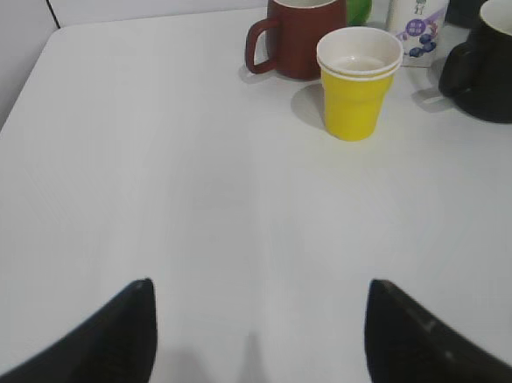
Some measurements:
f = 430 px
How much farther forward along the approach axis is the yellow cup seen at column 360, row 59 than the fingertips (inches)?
13

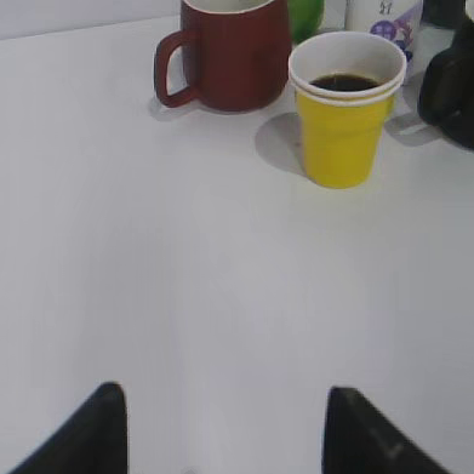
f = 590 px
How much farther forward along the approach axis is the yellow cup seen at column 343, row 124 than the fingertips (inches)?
11

